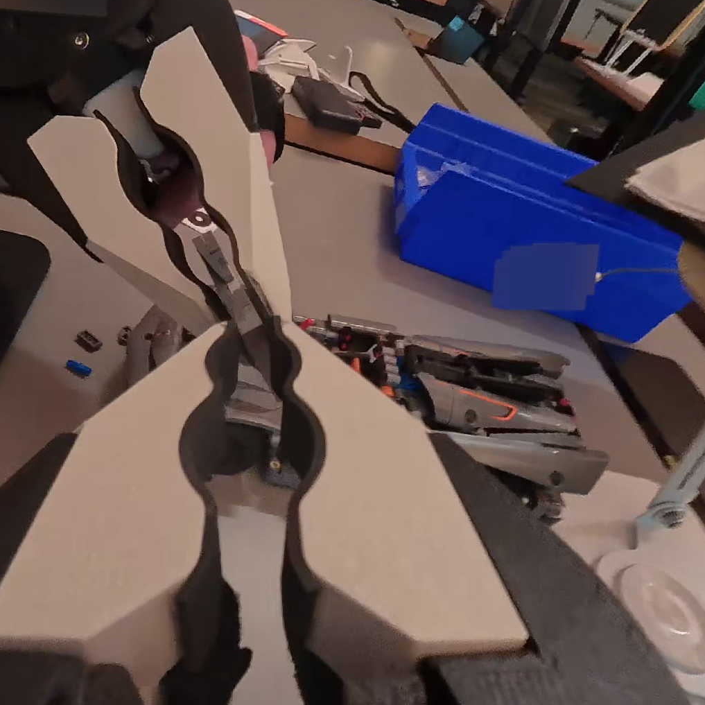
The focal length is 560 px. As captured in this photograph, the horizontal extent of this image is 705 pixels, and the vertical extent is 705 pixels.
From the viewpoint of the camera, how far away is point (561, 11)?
1.55 metres

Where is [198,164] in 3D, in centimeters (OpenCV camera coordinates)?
(-5.0, -5.8, 17.0)

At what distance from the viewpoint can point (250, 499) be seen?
306mm

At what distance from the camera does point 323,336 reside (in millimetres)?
385

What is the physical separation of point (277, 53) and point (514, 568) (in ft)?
2.79

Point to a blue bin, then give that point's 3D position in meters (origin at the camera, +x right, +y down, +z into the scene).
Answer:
(525, 217), at (0.145, -0.120, 0.550)

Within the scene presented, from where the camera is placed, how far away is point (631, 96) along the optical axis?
2610 mm

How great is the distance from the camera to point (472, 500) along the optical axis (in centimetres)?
8.6

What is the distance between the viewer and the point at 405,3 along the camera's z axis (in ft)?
6.00

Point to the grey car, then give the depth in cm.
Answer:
(482,404), 33.9 cm

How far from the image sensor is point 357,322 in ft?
1.27

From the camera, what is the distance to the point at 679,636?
0.35 metres

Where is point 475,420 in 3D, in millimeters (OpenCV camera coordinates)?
(64, 40, 336)

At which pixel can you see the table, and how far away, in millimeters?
[345,217], 621 millimeters
